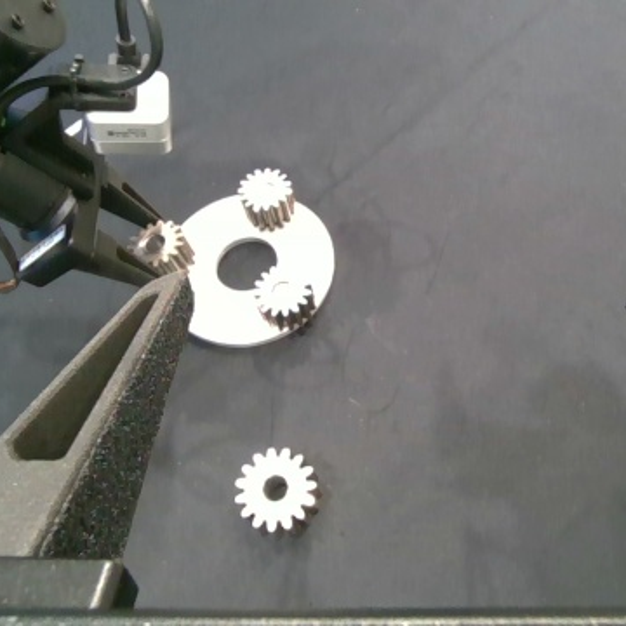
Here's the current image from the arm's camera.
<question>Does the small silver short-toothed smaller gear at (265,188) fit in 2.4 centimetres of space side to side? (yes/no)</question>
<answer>No.</answer>
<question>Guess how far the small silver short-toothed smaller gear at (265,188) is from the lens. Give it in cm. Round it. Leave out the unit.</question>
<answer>45</answer>
